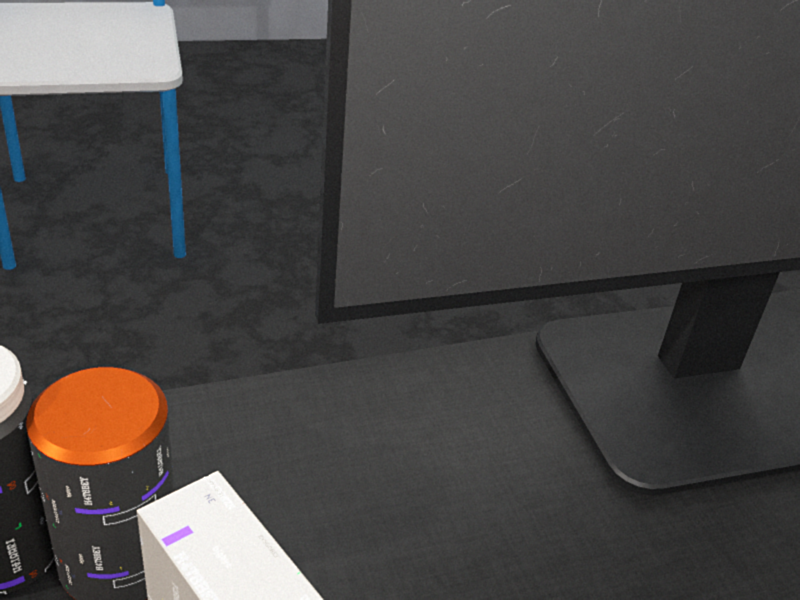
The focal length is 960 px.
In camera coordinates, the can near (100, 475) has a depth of 18 inches.
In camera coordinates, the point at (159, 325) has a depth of 82 inches.
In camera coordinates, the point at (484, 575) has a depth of 22 inches.
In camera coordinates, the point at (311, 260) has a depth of 91 inches.
